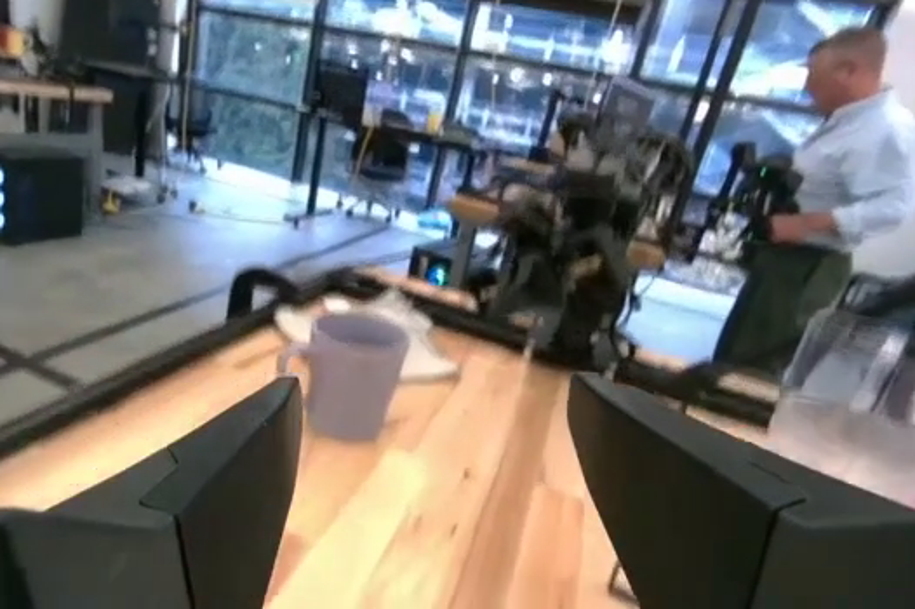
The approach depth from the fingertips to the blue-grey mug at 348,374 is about 331 millimetres.
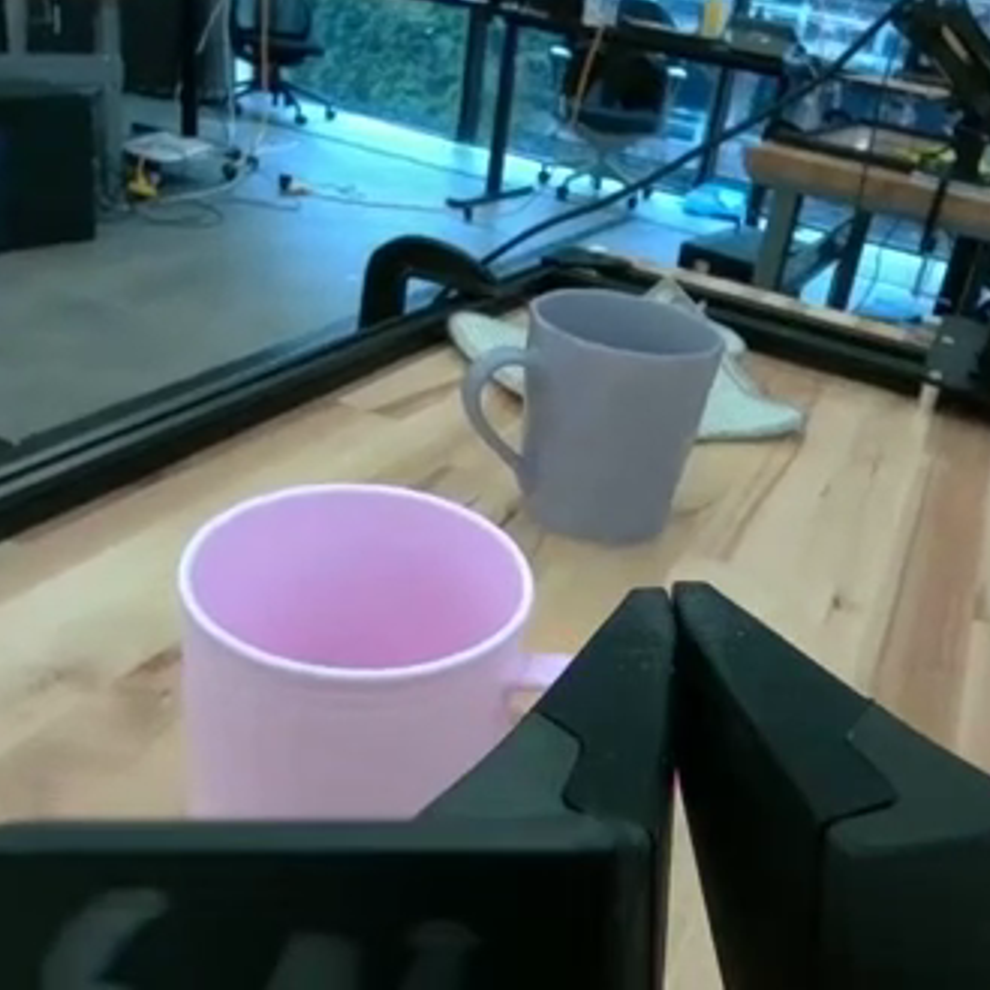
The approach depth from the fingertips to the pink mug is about 153 millimetres.
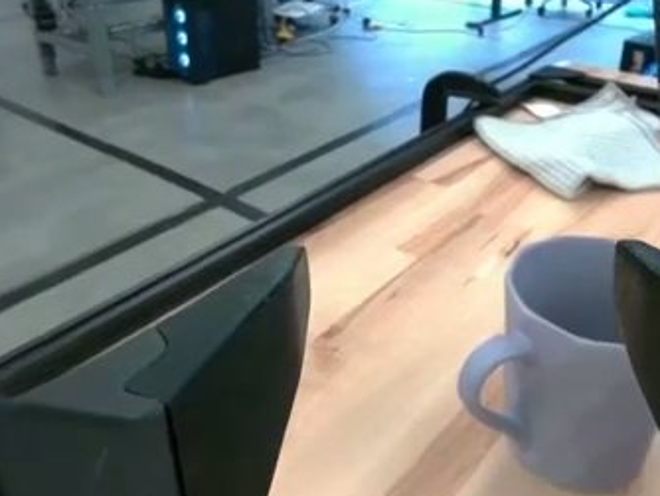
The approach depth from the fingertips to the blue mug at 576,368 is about 129 millimetres.
